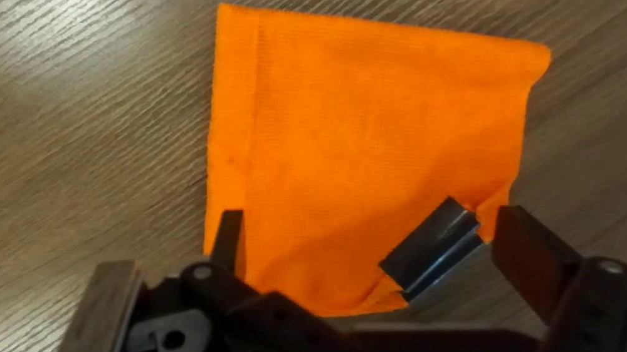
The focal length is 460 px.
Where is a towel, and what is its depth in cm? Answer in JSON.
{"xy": [365, 131], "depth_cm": 23.3}
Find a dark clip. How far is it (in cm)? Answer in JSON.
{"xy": [432, 248], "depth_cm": 23.6}
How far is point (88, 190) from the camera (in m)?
0.239
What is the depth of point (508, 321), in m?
0.271
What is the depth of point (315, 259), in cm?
24.6
